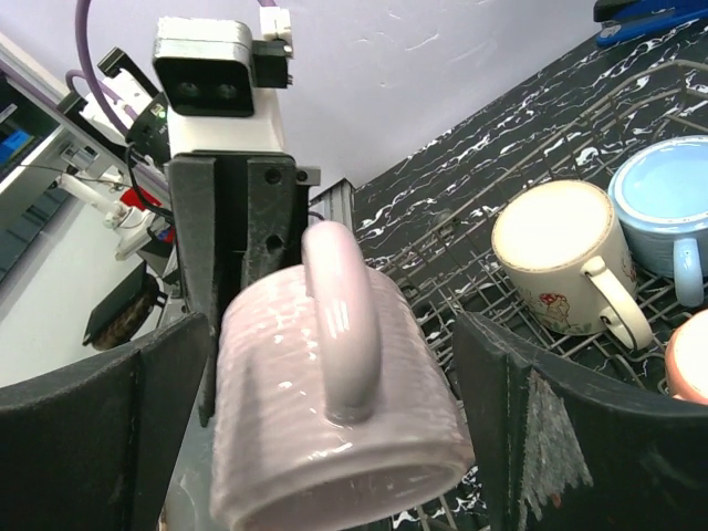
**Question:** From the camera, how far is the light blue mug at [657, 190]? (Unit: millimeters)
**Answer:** I'd estimate 355 mm.

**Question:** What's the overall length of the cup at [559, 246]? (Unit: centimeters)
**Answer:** Probably 14.7 cm.

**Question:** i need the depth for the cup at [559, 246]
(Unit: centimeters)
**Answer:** 35.2 cm, roughly.

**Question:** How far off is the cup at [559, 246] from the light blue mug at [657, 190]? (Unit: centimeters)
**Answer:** approx 9.6 cm

